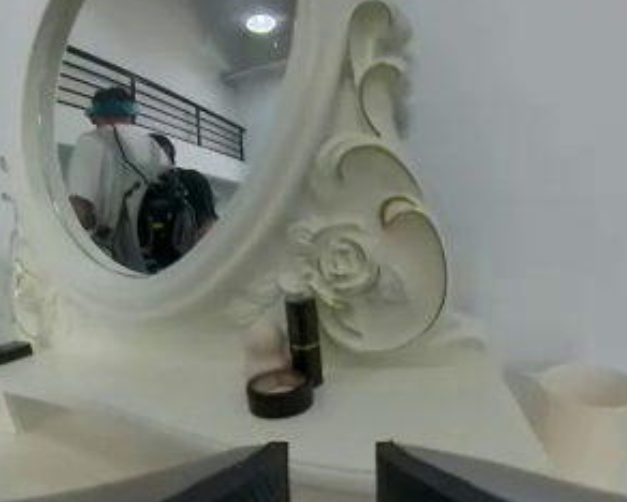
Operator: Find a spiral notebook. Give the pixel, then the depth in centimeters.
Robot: I can't spot any spiral notebook.
Operator: Find the cream cup. Give the pixel, then the depth in centimeters.
Robot: (589, 412), 14.8 cm
Operator: The spot at (535, 361) — depth?
Robot: 27.0 cm from the camera.
Operator: At what distance from the camera does the spot at (585, 400) appear?
Robot: I'd say 17.9 cm.
